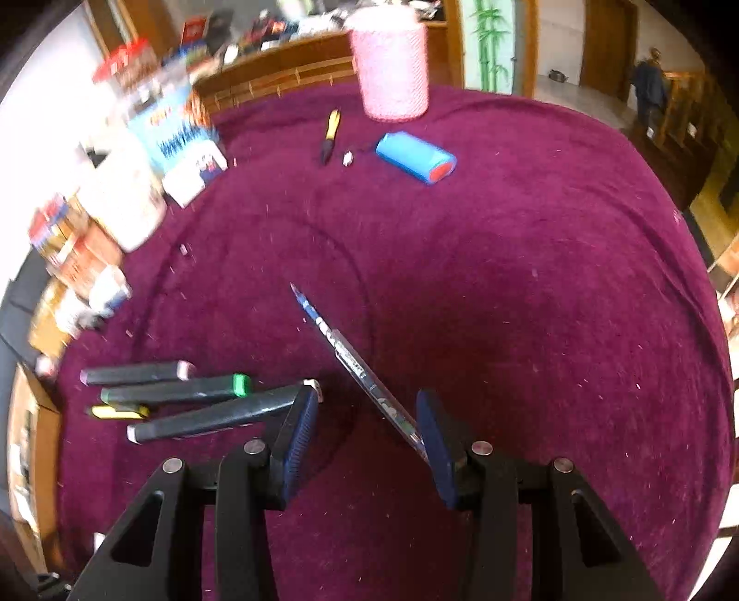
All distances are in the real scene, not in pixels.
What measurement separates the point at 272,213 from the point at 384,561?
10.20 inches

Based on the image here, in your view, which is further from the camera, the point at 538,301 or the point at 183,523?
the point at 538,301

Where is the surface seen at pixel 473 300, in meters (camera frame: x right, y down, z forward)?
(0.063, -0.010, 0.157)

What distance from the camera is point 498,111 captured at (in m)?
0.261

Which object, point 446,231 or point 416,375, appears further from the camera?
point 446,231

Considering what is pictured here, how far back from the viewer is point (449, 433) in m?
0.084

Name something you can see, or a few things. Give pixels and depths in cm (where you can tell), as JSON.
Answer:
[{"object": "blue case", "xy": [416, 157], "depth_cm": 20.6}, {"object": "markers", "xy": [185, 398], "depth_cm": 14.3}, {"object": "clear blue-tipped pen", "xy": [351, 361]}, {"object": "pink cup", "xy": [390, 65]}]

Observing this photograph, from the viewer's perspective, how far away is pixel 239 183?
26.2cm

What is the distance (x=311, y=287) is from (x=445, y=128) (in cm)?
23.3

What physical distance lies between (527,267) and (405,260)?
0.268 ft

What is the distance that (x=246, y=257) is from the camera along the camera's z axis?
0.672 feet

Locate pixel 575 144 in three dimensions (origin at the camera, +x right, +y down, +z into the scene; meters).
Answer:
(0.248, -0.204, 0.218)

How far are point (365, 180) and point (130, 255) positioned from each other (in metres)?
0.297

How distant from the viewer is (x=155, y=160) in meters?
0.240

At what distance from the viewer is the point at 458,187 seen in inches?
7.96

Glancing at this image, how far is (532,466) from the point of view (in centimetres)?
6.9

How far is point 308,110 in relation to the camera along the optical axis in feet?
1.052

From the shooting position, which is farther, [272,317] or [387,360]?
[272,317]
